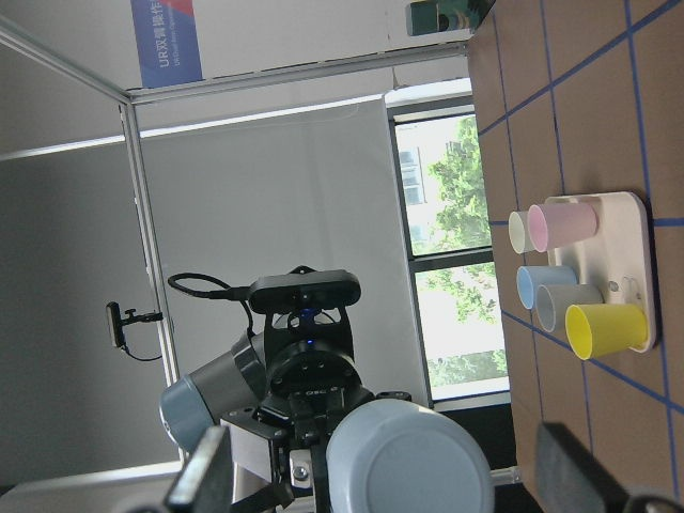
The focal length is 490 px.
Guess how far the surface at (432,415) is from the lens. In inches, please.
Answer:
9 inches, roughly.
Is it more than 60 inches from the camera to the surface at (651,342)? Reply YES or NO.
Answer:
NO
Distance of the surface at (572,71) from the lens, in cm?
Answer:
I'd estimate 76 centimetres.
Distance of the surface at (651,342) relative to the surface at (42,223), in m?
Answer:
roughly 2.43 metres
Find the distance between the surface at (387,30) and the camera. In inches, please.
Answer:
It's about 80 inches away.
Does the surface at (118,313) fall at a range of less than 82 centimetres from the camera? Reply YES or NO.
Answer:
NO
